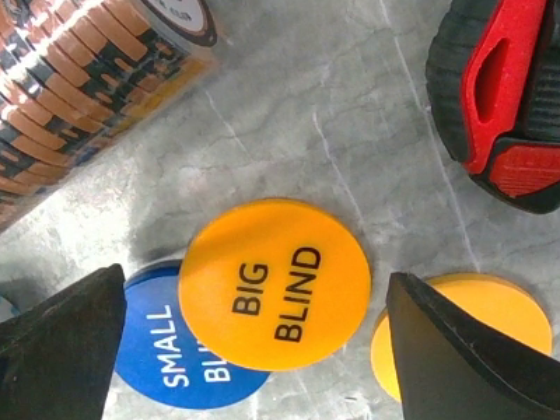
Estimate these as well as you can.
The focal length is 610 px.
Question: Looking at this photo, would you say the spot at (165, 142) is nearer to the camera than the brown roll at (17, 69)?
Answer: no

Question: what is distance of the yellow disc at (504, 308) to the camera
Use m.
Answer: 0.157 m

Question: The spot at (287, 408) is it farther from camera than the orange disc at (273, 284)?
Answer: yes

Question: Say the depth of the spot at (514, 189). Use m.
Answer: 0.128 m

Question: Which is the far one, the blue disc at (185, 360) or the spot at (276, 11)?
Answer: the blue disc at (185, 360)

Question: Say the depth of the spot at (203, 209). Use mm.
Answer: 152 mm

